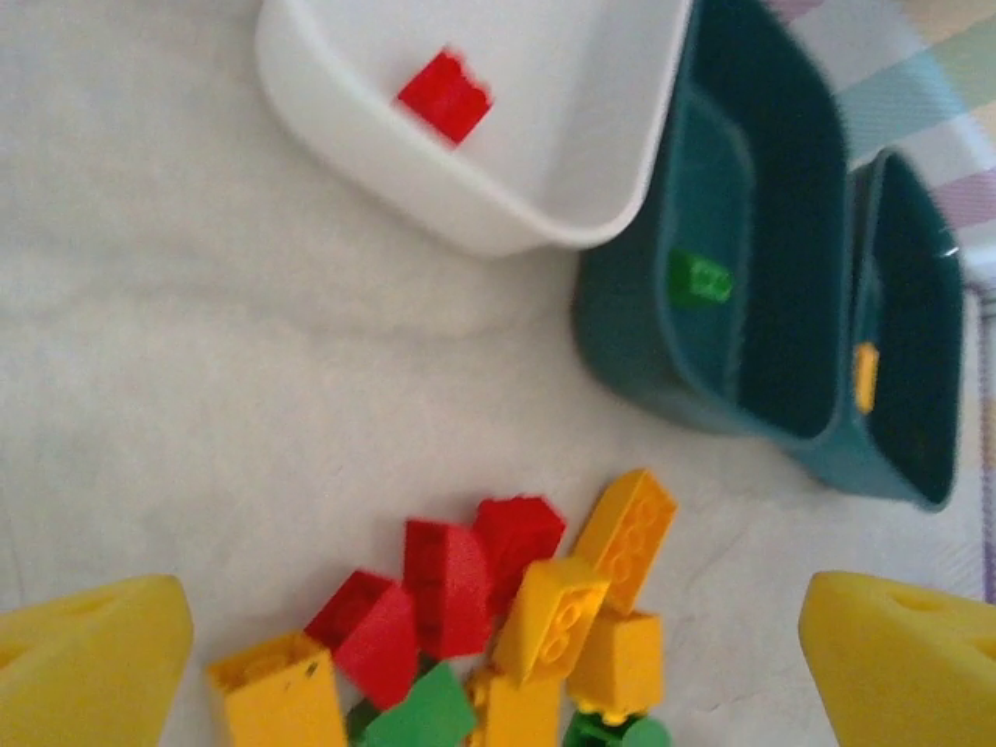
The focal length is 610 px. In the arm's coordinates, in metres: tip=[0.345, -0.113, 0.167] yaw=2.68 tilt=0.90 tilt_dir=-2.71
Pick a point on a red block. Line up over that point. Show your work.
Red block: at (364, 623)
Spot straight below the gripper: (226, 549)
Error right in the picture ~ 0.037 m
Error up in the picture ~ -0.023 m
Picture right, in the arm's axes = (cos(yaw), sin(yaw)) = (cos(2.68), sin(2.68)) = (-0.895, 0.445)
Picture up, in the arm's axes = (-sin(yaw), cos(yaw)) = (-0.445, -0.895)
Move = error right * picture right + error up * picture up = 0.037 * (-0.895, 0.445) + (-0.023) * (-0.445, -0.895) = (-0.023, 0.037) m
New position = tip + move = (0.345, -0.113) + (-0.023, 0.037) = (0.322, -0.076) m
Length of the move = sqrt((-0.023)**2 + 0.037**2) = 0.044 m
Already lined up (within 0.02 m)? 0.044 >= 0.02, so no
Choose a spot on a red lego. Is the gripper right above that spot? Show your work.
Red lego: at (441, 94)
Spot straight below the gripper: (226, 549)
Error right in the picture ~ 0.063 m
Error up in the picture ~ 0.181 m
Picture right, in the arm's axes = (cos(yaw), sin(yaw)) = (cos(2.68), sin(2.68)) = (-0.895, 0.445)
Picture up, in the arm's axes = (-sin(yaw), cos(yaw)) = (-0.445, -0.895)
Move = error right * picture right + error up * picture up = 0.063 * (-0.895, 0.445) + 0.181 * (-0.445, -0.895) = (-0.137, -0.134) m
New position = tip + move = (0.345, -0.113) + (-0.137, -0.134) = (0.208, -0.247) m
Length of the move = sqrt((-0.137)**2 + (-0.134)**2) = 0.192 m
Lined up (within 0.02 m)? 0.192 >= 0.02, so no
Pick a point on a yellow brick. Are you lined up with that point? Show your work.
Yellow brick: at (620, 540)
Spot straight below the gripper: (226, 549)
Error right in the picture ~ 0.170 m
Error up in the picture ~ -0.003 m
Picture right, in the arm's axes = (cos(yaw), sin(yaw)) = (cos(2.68), sin(2.68)) = (-0.895, 0.445)
Picture up, in the arm's axes = (-sin(yaw), cos(yaw)) = (-0.445, -0.895)
Move = error right * picture right + error up * picture up = 0.170 * (-0.895, 0.445) + (-0.003) * (-0.445, -0.895) = (-0.151, 0.078) m
New position = tip + move = (0.345, -0.113) + (-0.151, 0.078) = (0.194, -0.035) m
Length of the move = sqrt((-0.151)**2 + 0.078**2) = 0.170 m
Lined up (within 0.02 m)? 0.170 >= 0.02, so no
